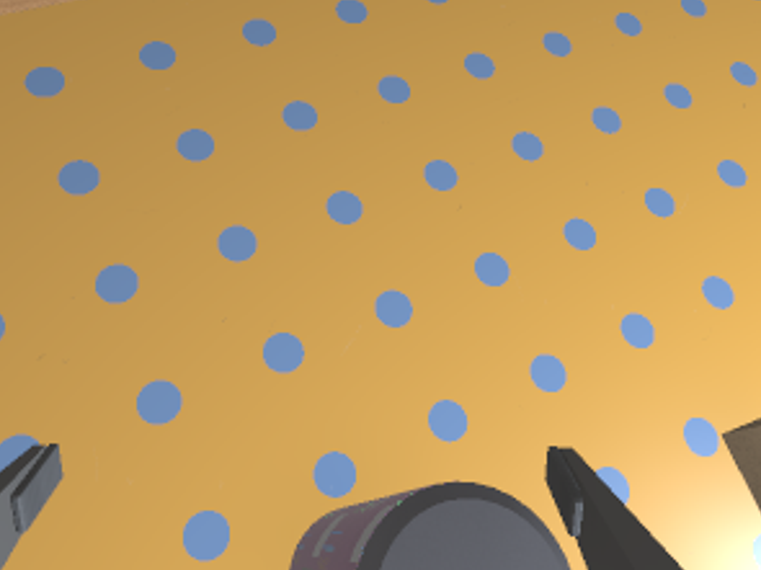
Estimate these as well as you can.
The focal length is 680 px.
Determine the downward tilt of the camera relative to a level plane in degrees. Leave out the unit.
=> 66
